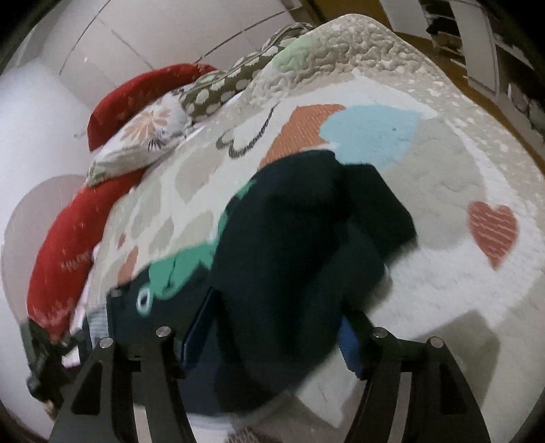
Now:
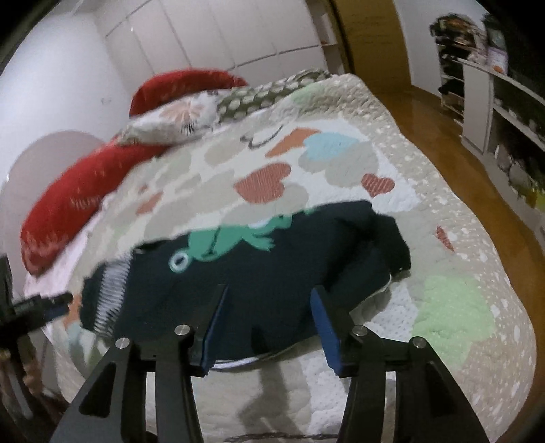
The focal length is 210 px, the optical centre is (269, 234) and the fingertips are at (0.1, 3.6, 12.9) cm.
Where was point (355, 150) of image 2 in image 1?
[428, 141]
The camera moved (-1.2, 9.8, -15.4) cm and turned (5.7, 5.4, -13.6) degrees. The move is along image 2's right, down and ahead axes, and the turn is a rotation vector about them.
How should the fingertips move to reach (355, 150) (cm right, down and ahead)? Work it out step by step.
Same point in image 1: (428, 141)
Lens distortion: too large to triangulate
Depth by eye ≈ 28.2 cm
Right of the camera ≈ 13.2 cm
Down from the camera ≈ -12.7 cm
Offset = (right, down, depth) - fingertips = (13.2, -12.7, 28.2) - (0.1, 3.6, 12.9) = (13.1, -16.3, 15.3) cm
If I closed now, would that point be between the fingertips? no
